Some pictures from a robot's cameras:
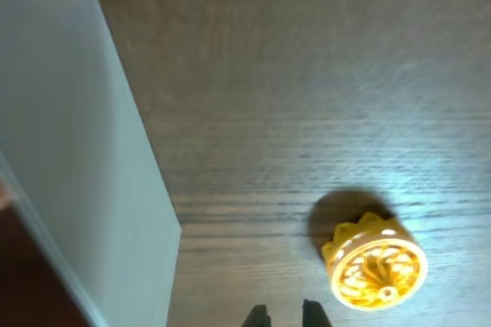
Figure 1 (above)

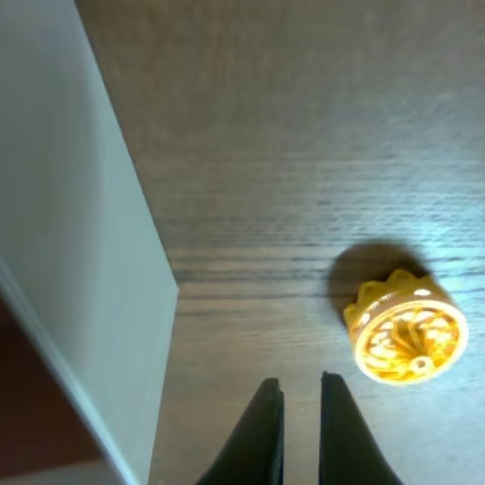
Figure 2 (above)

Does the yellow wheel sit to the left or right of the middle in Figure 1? right
